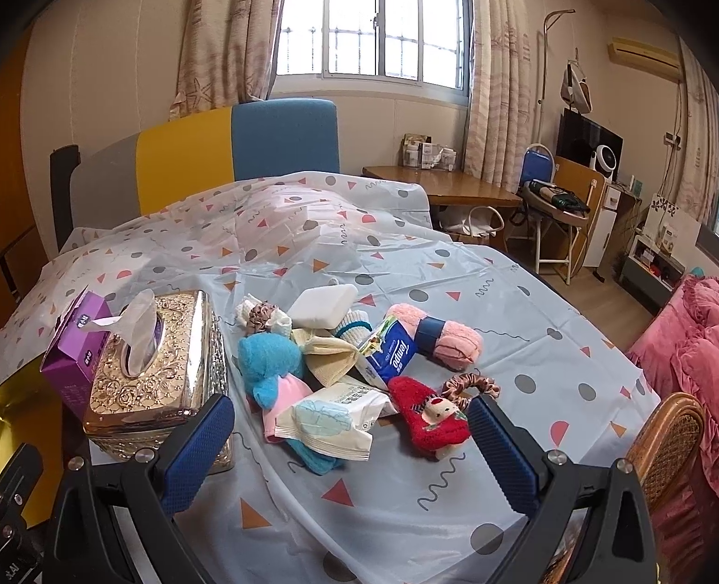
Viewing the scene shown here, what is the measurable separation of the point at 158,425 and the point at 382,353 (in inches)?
8.71

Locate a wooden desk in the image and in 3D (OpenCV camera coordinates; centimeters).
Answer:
(449, 187), at (34.6, -40.4, 100.3)

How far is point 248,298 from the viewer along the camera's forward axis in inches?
14.39

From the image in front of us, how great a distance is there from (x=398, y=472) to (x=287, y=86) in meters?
1.40

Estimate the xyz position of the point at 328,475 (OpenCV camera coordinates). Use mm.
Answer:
(-26, 161, 212)

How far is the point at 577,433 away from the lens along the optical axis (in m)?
0.23

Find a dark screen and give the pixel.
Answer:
(588, 136)

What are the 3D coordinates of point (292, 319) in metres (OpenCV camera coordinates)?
(-0.083, 0.034, 0.346)

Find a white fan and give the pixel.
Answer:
[606,159]

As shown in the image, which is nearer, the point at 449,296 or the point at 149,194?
the point at 449,296

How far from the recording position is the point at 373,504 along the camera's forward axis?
0.19 m

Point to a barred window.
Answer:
[375,34]

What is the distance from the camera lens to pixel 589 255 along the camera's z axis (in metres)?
1.56

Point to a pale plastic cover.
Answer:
[403,474]

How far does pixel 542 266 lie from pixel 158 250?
2.07 m

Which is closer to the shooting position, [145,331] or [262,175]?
[145,331]

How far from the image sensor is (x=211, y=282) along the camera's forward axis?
1.457 ft

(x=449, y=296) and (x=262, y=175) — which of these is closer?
(x=449, y=296)

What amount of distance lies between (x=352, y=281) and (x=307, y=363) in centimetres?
21.5

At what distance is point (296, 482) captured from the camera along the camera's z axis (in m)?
0.20

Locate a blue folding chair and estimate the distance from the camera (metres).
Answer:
[539,162], 1.431 metres

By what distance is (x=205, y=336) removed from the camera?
234 mm

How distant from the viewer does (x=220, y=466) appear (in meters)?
0.19
